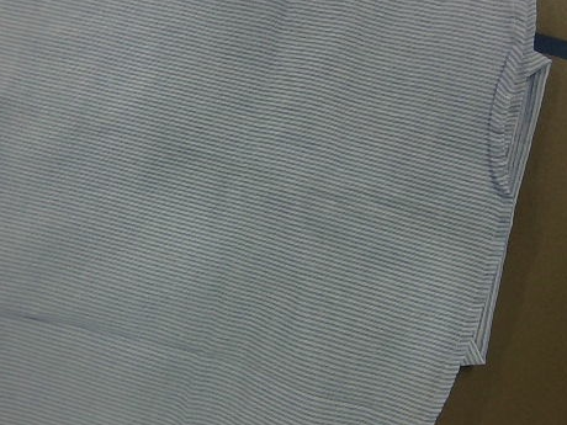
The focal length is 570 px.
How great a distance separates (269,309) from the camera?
1.022 feet

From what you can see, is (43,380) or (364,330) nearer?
(364,330)

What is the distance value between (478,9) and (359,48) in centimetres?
6.7

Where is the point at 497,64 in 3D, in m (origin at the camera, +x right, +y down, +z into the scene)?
(0.113, -0.078, 0.293)

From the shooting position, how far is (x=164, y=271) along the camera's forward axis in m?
0.320

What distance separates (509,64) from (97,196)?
23.5 centimetres

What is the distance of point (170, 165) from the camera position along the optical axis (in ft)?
1.051

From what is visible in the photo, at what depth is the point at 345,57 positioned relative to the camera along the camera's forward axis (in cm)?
31.1

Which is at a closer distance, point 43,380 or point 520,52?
point 520,52

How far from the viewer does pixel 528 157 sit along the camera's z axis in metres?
0.300

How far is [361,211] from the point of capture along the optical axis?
0.308 m

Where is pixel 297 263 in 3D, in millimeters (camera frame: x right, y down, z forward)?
(8, 27, 309)

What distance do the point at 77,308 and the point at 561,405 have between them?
267mm

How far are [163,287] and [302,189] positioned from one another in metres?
0.094

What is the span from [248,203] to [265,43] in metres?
0.091

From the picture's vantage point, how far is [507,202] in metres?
0.297

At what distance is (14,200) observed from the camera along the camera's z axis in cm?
33.4

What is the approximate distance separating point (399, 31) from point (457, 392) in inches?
7.82

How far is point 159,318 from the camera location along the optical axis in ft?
1.052

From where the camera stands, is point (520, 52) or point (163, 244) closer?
point (520, 52)

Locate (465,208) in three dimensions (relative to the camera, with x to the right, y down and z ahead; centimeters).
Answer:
(9.8, -0.2, 30.2)
